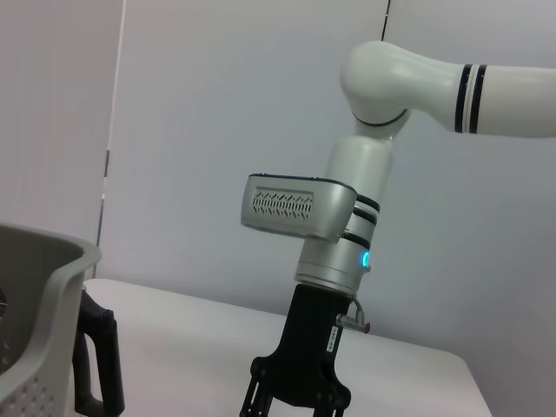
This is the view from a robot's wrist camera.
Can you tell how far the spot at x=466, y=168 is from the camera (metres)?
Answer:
0.811
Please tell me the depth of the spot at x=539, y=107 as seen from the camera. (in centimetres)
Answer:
42.0
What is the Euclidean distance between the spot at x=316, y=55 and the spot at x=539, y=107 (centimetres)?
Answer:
44.1
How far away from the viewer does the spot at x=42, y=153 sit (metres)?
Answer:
0.712
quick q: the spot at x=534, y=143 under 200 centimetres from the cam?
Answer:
yep
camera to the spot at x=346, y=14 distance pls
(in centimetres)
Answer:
79.2
